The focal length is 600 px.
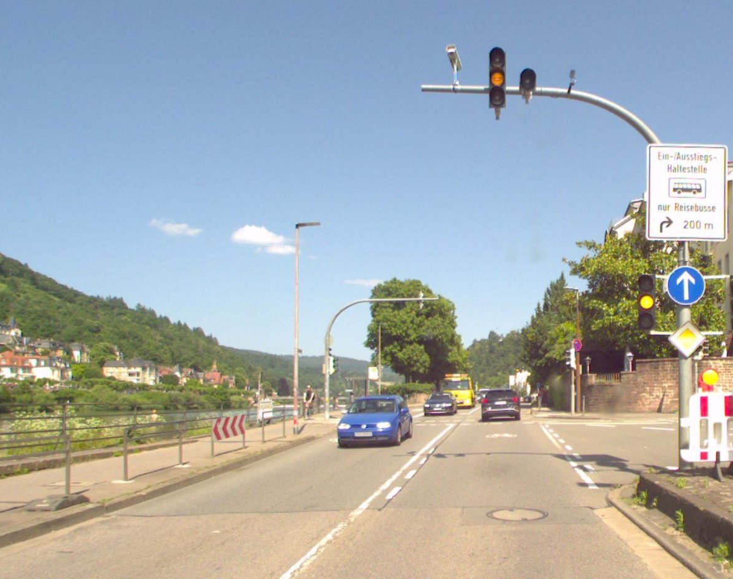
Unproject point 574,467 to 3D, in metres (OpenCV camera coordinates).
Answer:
(3.84, 3.20, 10.35)

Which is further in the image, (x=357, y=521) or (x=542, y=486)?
(x=542, y=486)

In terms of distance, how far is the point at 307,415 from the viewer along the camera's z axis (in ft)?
102

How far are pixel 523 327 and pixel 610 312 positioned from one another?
26300 millimetres

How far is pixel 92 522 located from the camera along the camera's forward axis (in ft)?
25.7

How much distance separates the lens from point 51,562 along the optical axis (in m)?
6.00

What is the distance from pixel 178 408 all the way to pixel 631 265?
22108 millimetres

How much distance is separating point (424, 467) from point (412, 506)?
400 cm

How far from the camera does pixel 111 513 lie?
8410 mm

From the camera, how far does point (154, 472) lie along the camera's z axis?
448 inches

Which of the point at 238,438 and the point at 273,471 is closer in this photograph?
the point at 273,471

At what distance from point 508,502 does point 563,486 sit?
5.16 ft

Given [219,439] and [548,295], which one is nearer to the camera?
[219,439]

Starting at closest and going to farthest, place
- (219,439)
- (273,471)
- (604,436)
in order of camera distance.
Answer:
1. (273,471)
2. (604,436)
3. (219,439)

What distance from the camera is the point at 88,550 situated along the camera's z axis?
6.36 m

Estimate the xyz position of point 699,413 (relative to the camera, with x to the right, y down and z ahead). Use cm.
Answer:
(407, 144, 662)

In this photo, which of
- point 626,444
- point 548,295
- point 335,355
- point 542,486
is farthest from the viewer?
point 548,295

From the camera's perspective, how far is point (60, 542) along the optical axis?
6.85m

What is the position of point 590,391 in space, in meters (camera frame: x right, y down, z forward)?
(11.41, 4.97, 28.84)

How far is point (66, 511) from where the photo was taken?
8183 mm

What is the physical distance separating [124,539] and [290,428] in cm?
1596

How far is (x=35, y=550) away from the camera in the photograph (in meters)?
6.47

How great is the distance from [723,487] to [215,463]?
974 centimetres
